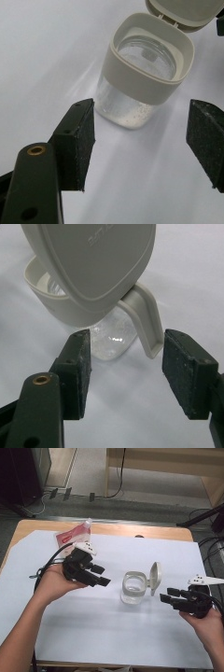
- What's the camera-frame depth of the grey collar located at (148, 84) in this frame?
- It's roughly 17 centimetres from the lens.
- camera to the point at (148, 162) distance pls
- That's 24 centimetres.
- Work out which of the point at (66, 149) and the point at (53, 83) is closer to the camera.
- The point at (66, 149), I think.
